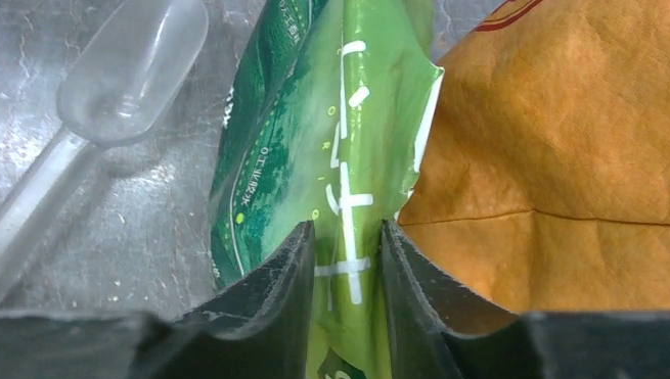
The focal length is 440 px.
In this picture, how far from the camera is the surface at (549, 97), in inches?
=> 8.7 in
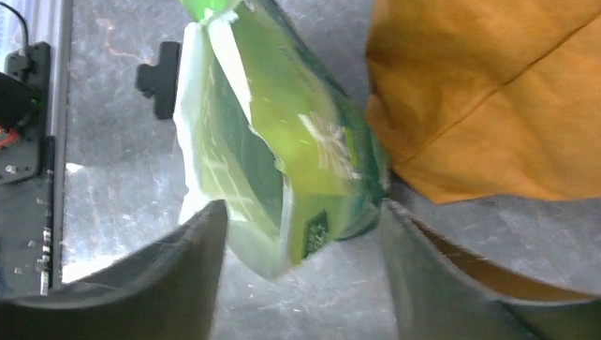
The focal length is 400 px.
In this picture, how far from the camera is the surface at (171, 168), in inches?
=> 17.5 in
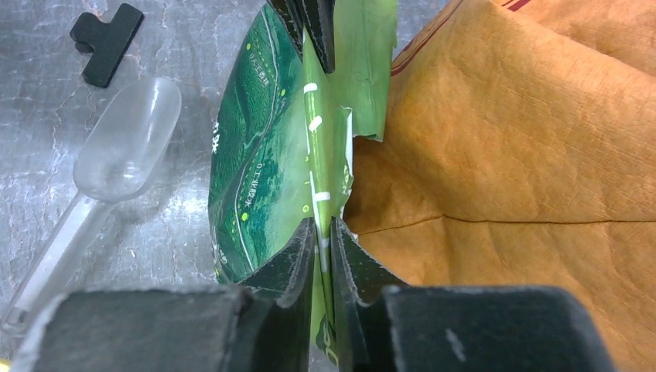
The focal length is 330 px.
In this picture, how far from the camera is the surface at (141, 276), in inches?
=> 11.4 in
